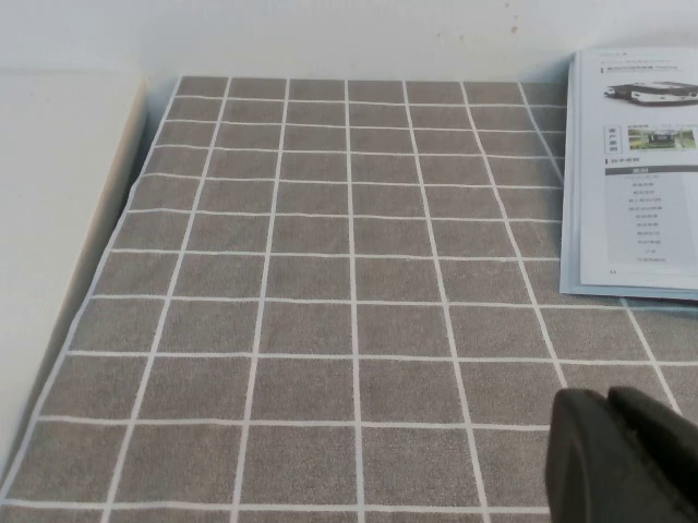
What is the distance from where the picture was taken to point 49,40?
0.563 m

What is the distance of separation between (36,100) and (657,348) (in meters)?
0.498

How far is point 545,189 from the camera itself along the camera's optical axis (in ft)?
1.551

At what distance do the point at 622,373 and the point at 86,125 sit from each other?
0.421 meters

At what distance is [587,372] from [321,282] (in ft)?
0.497

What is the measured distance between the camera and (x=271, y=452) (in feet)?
0.959

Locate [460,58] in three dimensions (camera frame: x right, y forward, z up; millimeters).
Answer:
(102, 585, 188)

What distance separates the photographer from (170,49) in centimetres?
57.1

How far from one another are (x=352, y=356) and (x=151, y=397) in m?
0.101

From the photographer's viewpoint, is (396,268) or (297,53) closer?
(396,268)

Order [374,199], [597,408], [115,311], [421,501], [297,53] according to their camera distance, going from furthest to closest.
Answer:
[297,53] > [374,199] > [115,311] > [421,501] > [597,408]

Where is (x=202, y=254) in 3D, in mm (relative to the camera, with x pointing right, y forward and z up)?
(-87, 401, 10)

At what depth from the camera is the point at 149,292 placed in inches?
14.66

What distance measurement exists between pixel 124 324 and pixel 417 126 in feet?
0.975

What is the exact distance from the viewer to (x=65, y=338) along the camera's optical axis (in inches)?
13.56

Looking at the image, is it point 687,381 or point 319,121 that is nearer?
point 687,381

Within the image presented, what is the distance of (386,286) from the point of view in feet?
1.261

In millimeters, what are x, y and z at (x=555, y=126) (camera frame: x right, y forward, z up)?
(173, 543, 118)

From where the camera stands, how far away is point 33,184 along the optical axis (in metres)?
0.452

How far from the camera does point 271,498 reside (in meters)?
0.275

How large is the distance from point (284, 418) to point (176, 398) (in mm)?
53

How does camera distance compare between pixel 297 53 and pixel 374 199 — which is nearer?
pixel 374 199

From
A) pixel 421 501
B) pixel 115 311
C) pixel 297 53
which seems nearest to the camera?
pixel 421 501
